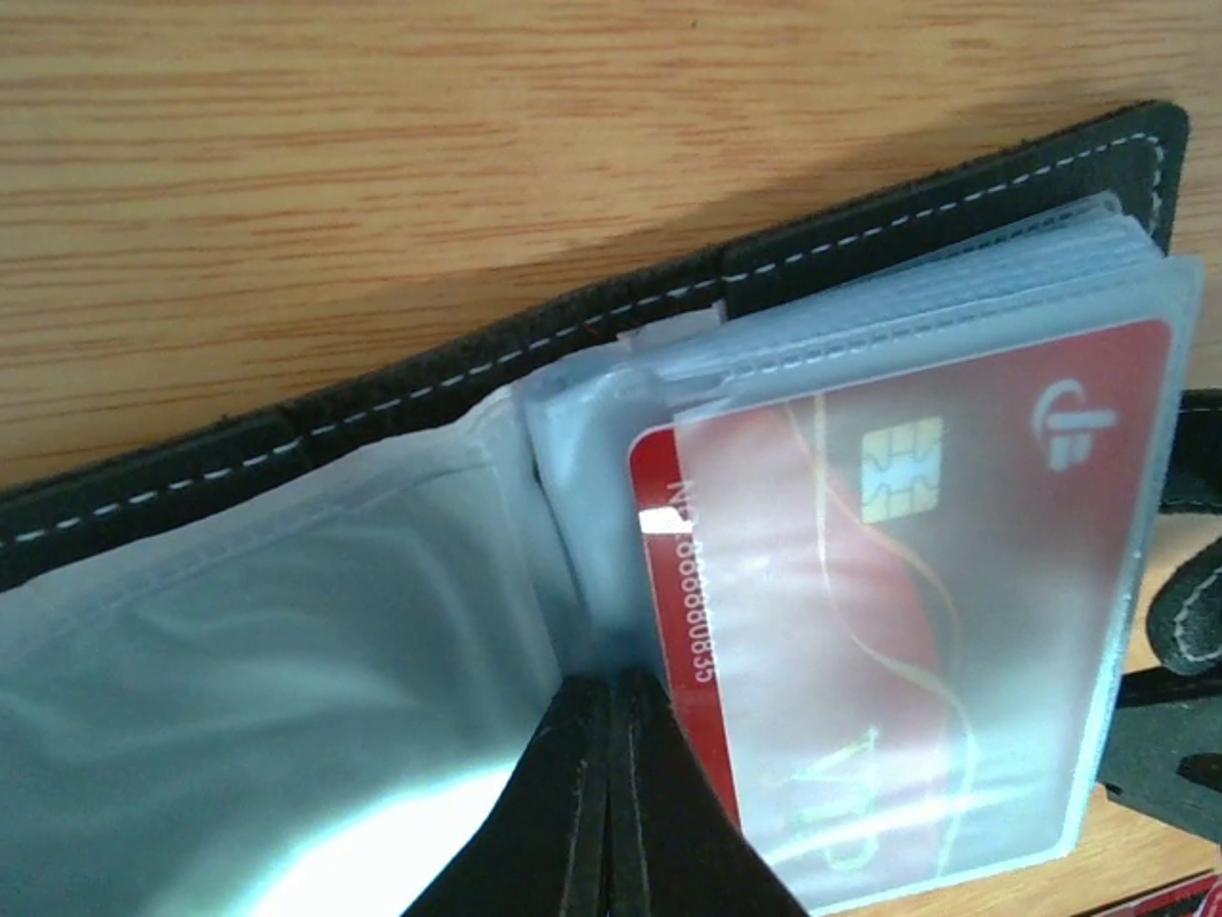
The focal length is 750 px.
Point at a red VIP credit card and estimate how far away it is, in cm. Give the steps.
Position in the image: (888, 558)
Edges: (669, 681), (1124, 581)
Size in pixels = √((1124 - 669)² + (681 - 581)²) = 466 px
True size ≈ 5.4 cm
Depth = focal length × true size / size in pixels = 750 × 5.4 / 466 = 8.7 cm
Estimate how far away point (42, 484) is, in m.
0.063
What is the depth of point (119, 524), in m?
0.062
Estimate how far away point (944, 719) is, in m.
0.093
